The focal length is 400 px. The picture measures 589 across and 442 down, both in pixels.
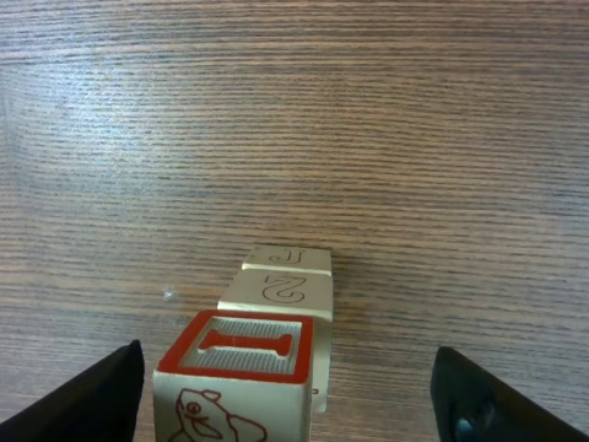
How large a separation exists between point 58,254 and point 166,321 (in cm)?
5.5

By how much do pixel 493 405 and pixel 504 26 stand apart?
13.1 cm

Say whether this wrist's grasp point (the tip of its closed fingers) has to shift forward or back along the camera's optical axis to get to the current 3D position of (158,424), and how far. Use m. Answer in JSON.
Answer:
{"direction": "back", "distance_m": 0.018}

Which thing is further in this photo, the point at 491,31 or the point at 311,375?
the point at 491,31

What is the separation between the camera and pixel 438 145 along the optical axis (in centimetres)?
15.0

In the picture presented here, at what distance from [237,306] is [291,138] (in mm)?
75

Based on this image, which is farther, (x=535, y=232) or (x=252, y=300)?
(x=535, y=232)

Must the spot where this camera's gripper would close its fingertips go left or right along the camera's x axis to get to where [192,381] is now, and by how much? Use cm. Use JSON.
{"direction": "left", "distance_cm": 1.7}

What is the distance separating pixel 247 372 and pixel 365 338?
10.1 cm

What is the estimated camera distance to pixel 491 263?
15.7 cm

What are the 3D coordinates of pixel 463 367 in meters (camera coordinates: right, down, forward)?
(0.034, 0.030, 0.081)

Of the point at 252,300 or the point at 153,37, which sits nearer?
the point at 252,300

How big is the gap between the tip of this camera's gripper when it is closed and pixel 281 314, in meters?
0.012

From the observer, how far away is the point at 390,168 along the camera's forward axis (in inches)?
6.03

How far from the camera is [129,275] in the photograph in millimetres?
169

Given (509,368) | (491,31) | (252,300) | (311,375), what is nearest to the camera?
(311,375)

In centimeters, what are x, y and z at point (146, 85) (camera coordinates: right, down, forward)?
(-5.8, -5.3, 15.4)

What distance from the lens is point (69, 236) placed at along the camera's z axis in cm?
16.8

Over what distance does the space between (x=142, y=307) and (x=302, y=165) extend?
92 millimetres

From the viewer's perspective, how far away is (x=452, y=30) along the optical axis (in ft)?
0.468

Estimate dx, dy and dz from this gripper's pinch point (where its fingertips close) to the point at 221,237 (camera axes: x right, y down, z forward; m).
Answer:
(-0.028, -0.028, 0.068)

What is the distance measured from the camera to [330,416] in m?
0.174

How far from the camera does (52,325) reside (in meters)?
0.176

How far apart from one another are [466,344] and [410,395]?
0.107 feet

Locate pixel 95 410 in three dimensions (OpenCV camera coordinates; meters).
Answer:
(-0.037, 0.035, 0.072)

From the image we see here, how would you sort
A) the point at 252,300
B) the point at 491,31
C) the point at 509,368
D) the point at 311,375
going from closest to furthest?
the point at 311,375, the point at 252,300, the point at 491,31, the point at 509,368

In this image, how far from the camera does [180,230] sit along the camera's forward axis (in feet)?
0.538
